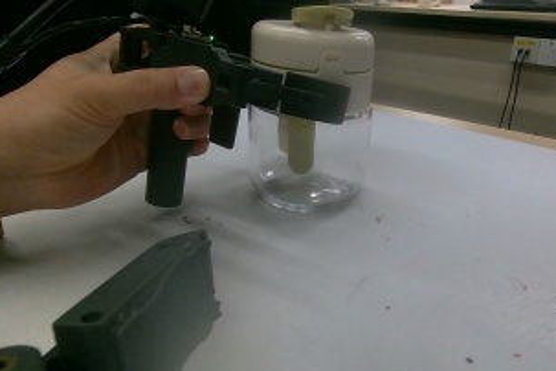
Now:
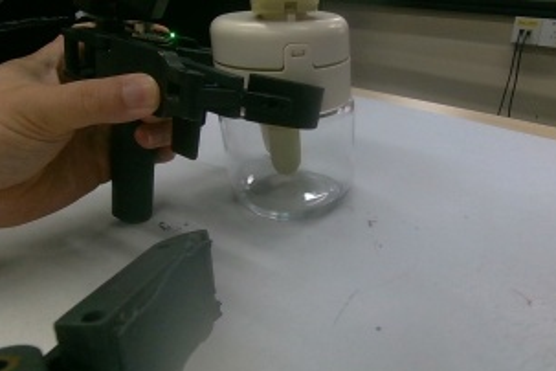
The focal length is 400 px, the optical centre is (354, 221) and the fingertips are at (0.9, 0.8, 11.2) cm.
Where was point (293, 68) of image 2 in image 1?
[326, 71]
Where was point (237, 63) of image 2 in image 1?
[276, 62]
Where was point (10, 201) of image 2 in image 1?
[67, 181]
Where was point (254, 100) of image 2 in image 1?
[291, 94]
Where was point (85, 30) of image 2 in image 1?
[140, 29]
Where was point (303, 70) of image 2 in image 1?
[335, 74]
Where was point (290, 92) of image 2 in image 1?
[324, 90]
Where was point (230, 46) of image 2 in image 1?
[271, 47]
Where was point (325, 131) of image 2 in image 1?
[343, 134]
